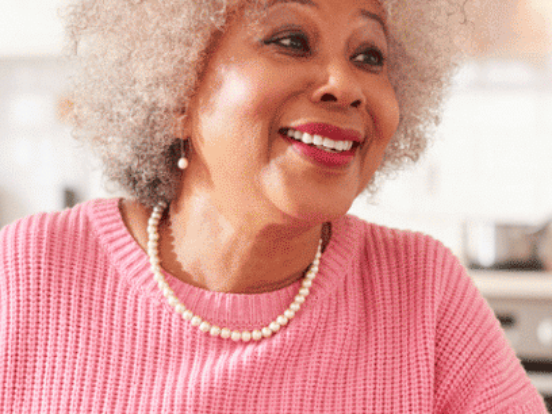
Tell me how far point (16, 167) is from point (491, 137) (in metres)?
1.45

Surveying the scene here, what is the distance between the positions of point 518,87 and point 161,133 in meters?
2.23

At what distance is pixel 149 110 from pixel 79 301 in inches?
8.6

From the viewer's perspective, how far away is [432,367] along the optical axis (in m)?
1.28

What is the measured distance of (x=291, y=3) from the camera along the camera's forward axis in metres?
1.30

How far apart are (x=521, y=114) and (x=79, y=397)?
2.41 metres

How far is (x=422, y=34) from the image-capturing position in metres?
1.45

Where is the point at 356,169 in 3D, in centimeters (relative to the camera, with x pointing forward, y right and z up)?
(128, 8, 4)

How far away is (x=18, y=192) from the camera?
4.08m

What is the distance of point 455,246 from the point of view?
134 inches

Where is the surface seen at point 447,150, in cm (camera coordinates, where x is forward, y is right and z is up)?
(355, 45, 15)

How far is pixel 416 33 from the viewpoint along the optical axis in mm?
1440

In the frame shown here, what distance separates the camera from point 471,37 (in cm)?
155

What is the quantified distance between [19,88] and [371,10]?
2.89m

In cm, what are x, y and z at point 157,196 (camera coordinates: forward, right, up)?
(143, -12, 1)

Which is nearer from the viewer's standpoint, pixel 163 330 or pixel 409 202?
pixel 163 330

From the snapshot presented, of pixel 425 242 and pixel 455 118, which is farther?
pixel 455 118

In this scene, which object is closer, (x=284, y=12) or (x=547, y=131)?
(x=284, y=12)

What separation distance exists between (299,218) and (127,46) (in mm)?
288

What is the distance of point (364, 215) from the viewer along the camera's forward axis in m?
3.45

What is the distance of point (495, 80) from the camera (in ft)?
11.5
